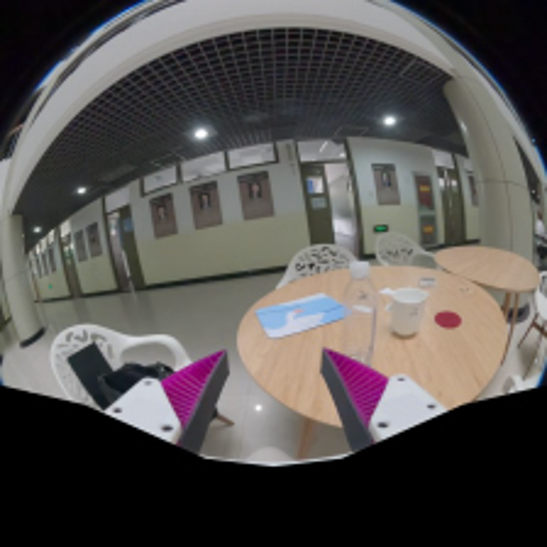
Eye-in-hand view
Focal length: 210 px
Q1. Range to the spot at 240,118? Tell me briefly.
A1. 247 centimeters, roughly.

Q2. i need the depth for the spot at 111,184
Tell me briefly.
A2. Roughly 326 centimeters from the viewpoint.

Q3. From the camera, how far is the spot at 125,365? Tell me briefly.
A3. 65 centimeters from the camera.

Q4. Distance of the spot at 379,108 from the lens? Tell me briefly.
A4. The depth is 224 centimeters.

